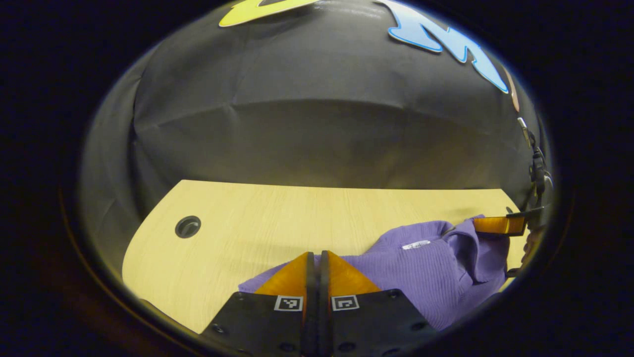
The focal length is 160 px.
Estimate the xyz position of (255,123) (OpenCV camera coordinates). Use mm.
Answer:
(-116, -126, 266)

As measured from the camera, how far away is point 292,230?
0.751 feet

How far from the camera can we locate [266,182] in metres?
0.337

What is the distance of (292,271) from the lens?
0.313ft

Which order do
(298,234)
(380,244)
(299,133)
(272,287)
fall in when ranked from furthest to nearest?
1. (299,133)
2. (298,234)
3. (380,244)
4. (272,287)

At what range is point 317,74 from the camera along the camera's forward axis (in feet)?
0.672

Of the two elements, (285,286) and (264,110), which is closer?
(285,286)

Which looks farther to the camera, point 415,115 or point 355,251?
point 415,115

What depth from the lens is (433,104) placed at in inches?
8.26

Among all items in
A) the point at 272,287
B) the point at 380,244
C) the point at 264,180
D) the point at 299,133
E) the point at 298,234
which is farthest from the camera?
the point at 264,180

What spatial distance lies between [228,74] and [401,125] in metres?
0.357

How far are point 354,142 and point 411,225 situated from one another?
0.192 m

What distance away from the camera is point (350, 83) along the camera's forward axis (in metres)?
0.209

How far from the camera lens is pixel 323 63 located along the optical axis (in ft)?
0.626

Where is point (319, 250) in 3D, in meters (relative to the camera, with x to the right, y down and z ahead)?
(0.004, 0.108, 0.201)

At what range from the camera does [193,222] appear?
0.212 m

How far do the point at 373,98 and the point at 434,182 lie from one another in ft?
0.907

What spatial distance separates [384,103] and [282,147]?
0.690 feet

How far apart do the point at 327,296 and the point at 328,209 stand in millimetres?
205

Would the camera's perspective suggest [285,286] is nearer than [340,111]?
Yes

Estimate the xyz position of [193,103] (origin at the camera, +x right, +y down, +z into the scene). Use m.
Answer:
(-0.279, -0.201, 0.235)

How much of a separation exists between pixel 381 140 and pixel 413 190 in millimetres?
162

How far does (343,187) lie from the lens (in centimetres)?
33.6
